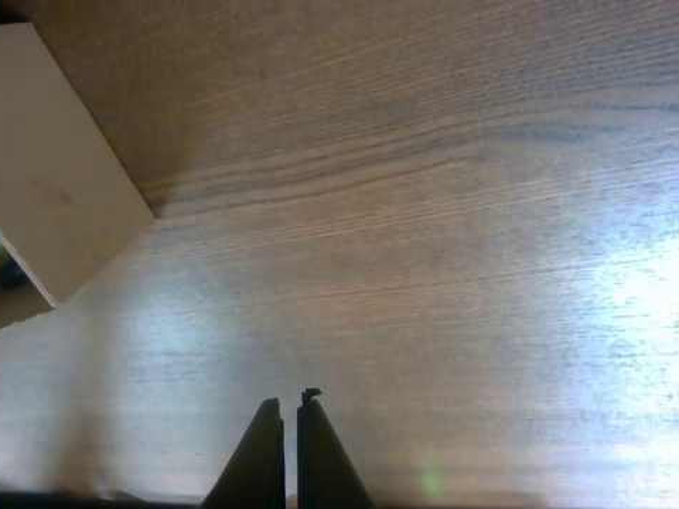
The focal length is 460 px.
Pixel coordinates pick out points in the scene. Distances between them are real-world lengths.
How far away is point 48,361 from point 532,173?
420 mm

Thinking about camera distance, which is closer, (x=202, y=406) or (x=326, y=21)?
(x=326, y=21)

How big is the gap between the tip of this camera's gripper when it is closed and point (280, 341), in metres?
0.25

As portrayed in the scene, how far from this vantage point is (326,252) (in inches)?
11.52

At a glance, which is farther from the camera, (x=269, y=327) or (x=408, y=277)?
(x=269, y=327)

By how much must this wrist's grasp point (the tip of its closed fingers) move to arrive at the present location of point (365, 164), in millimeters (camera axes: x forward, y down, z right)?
(167, -85, 24)

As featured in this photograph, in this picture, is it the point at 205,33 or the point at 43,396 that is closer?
the point at 205,33

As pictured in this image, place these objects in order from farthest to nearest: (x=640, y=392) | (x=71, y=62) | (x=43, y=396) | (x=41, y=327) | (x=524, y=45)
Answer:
(x=43, y=396)
(x=41, y=327)
(x=640, y=392)
(x=71, y=62)
(x=524, y=45)

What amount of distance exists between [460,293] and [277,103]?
0.16m

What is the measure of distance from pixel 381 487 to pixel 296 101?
1.080ft

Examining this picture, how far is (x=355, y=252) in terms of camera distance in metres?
0.29

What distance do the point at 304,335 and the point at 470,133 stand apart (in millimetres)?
174

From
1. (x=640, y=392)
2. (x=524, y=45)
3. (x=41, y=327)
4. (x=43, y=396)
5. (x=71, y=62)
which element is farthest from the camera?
(x=43, y=396)

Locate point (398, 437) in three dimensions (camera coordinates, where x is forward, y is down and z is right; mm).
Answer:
(367, 144, 45)

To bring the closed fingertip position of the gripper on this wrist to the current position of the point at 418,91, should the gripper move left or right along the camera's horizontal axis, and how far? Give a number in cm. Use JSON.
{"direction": "right", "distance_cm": 4.9}

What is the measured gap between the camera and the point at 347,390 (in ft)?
1.15

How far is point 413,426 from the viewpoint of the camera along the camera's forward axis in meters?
0.36

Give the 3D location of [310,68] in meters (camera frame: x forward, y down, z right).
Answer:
(0.239, -0.097, -0.016)

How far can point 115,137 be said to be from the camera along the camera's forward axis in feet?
0.90

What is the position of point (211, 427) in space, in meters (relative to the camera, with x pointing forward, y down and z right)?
(0.401, 0.155, -0.115)

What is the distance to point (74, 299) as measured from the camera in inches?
13.81

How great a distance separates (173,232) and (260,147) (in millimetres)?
91

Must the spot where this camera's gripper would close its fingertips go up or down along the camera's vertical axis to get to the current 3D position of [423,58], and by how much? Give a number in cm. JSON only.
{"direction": "up", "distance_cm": 13.1}

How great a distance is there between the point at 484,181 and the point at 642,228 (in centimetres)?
8.5

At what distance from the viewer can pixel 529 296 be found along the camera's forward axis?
0.943ft

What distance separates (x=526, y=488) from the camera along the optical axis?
1.220ft

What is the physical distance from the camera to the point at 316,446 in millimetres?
72
